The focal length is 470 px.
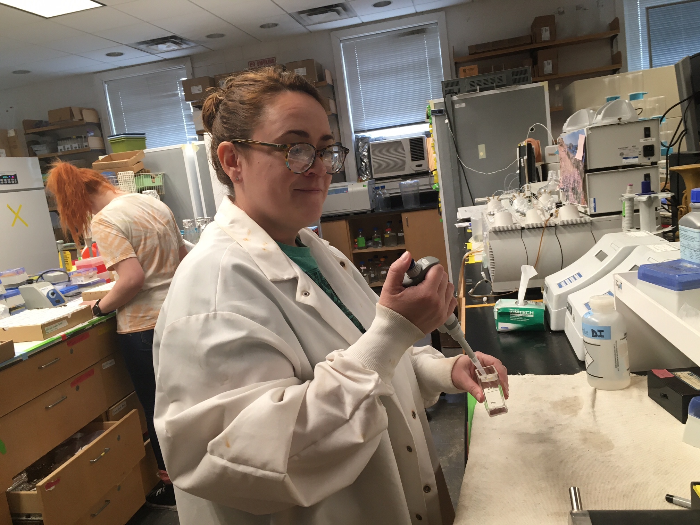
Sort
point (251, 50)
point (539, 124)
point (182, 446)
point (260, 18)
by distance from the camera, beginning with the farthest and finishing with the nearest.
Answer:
1. point (251, 50)
2. point (260, 18)
3. point (539, 124)
4. point (182, 446)

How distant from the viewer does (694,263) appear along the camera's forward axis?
785 millimetres

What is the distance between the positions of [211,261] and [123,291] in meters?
1.47

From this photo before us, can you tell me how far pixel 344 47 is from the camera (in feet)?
17.6

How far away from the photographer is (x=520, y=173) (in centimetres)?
314

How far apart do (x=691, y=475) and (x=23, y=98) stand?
7.40 metres

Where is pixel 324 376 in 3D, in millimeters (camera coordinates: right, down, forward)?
(-36, 160, 667)

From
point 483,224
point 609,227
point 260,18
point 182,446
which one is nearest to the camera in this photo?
point 182,446

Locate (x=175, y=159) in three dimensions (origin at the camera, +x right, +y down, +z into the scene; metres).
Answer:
(-1.56, -0.92, 4.21)

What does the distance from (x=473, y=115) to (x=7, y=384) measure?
3314 mm

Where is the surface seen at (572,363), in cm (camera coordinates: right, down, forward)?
(53, 24, 113)

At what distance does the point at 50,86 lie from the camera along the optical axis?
233 inches

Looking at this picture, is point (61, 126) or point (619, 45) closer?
point (619, 45)

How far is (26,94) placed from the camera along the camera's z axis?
19.6 feet

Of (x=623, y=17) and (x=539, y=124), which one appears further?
(x=623, y=17)

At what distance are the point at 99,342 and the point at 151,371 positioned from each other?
27 cm

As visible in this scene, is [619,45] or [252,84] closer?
[252,84]

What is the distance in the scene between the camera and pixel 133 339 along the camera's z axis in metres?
2.08

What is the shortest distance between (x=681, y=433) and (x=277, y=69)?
0.96 m

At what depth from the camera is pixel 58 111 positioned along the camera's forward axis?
5.54 meters

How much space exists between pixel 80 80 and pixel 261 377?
6582 millimetres

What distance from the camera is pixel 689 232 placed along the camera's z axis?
31.1 inches

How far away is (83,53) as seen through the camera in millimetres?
4992
